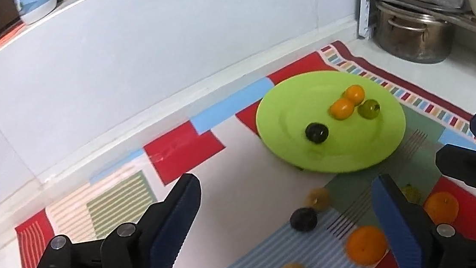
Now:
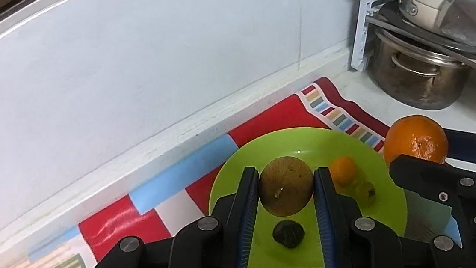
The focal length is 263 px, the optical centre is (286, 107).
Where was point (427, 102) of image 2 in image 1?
[421, 56]
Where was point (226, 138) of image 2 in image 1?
[264, 80]
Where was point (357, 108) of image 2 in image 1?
[365, 61]
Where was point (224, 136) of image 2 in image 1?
[263, 79]
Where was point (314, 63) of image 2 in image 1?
[330, 30]
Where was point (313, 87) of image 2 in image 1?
[329, 47]
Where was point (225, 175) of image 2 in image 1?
[266, 101]
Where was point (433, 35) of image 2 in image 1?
[419, 2]
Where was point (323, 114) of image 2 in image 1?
[338, 65]
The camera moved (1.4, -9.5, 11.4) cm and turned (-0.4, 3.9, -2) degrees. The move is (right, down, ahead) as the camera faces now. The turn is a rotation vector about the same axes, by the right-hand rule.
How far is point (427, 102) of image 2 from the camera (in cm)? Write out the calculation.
Match in image 1: (421, 56)
Lens distortion: too large to triangulate
Depth by eye ≈ 41.4 cm
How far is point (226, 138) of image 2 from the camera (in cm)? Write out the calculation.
Match in image 1: (264, 80)
Lens distortion: small
Corrected for the turn = (264, 80) rotated by (0.4, -3.9, 2) degrees = (247, 77)
Shift in y = 77 - 138 = -61 px
Pixels from centre = 77 - 107 = -30 px
Depth = (focal length × move down - pixels from centre × move ahead) / shift = (263 × (-9.5) - (-30) × 11.4) / (-61) = (-2498.5 - (-342)) / (-61) = -2156.5 / (-61) = 35.4 cm
